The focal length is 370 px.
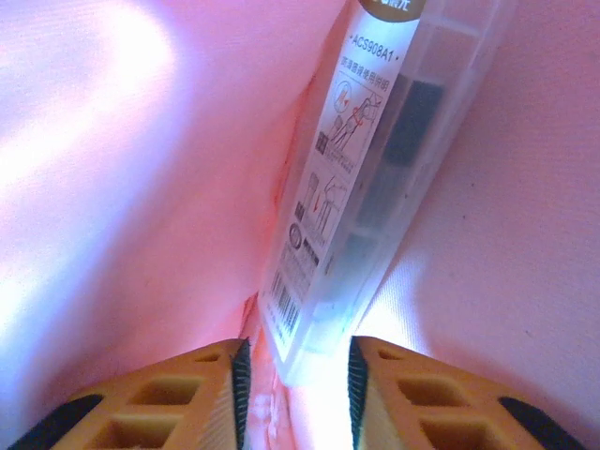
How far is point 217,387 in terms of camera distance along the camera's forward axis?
0.222ft

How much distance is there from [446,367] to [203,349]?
0.05 meters

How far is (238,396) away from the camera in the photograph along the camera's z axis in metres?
0.09

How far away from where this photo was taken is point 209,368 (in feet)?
0.24

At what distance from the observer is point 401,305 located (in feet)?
0.29

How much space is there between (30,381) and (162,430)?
0.02 metres

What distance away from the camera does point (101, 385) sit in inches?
2.66

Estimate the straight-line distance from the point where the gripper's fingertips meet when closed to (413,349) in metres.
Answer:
0.03

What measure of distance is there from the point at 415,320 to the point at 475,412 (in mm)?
28

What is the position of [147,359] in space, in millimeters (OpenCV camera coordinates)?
(-34, 30, 81)

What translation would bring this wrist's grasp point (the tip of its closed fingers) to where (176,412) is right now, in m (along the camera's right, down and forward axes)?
(-0.022, -0.005, -0.034)

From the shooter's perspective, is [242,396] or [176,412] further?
[242,396]

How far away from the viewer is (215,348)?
8.4cm

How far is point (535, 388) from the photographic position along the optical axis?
0.208 feet

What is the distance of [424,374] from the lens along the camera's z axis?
7.2cm

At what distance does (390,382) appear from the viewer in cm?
6.9

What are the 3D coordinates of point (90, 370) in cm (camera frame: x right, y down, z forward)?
(-4.1, 2.9, 7.0)

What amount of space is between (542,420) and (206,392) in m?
0.06

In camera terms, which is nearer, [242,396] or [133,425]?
[133,425]

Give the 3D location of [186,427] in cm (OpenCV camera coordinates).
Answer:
(-1.8, 3.1, 5.6)

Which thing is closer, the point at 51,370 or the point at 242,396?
the point at 51,370

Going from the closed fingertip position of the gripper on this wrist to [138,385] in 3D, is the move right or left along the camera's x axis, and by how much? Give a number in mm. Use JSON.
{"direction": "left", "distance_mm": 32}

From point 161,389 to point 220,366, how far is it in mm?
12
